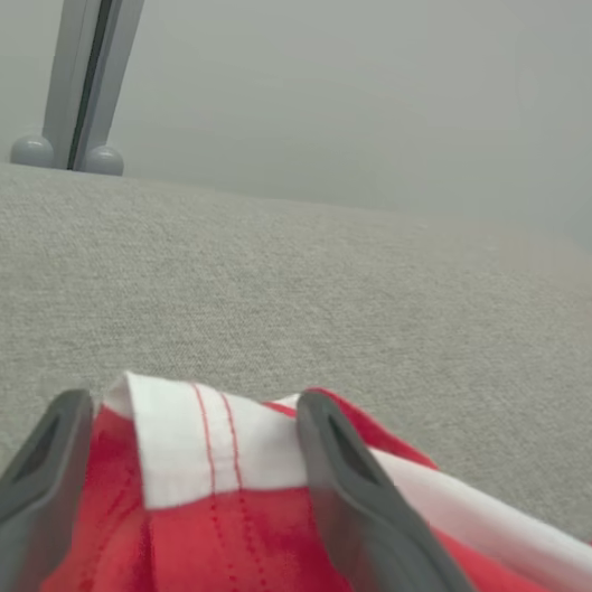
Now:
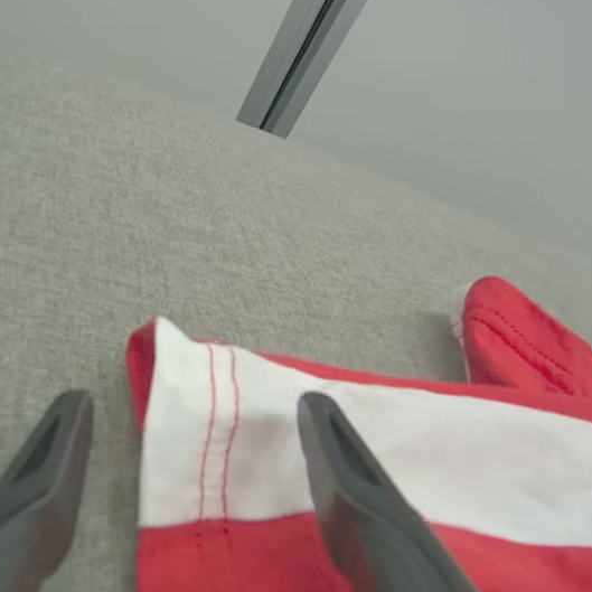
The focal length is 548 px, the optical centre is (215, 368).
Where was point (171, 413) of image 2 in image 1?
moved
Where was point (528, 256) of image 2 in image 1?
[363, 261]
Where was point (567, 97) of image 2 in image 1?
[398, 36]
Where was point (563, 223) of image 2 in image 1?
[423, 166]
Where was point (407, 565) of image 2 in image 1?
on the gripper
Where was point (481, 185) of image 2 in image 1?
[331, 144]
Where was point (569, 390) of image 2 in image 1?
hidden
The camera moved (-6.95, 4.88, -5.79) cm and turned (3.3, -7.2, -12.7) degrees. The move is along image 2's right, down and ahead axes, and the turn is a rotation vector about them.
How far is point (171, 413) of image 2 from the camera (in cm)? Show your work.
Match in image 1: it moved, so can't triangulate
Estimated depth ≈ 11.3 cm
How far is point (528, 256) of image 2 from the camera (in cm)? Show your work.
Match in image 1: (363, 261)
Lens distortion: small
Corrected for the turn = (363, 261) rotated by (-3.3, 7.2, 12.7) degrees = (455, 333)
Disparity in y = 333 - 256 = 77 px
Pixels from centre = 333 - 368 = -35 px
Depth = (focal length * move down - pixels from centre * move ahead) / disparity = (548 * 4.88 - (-35) * (-5.79)) / 77 = (2674.24 - 202.65) / 77 = 2471.59 / 77 = 32.1 cm
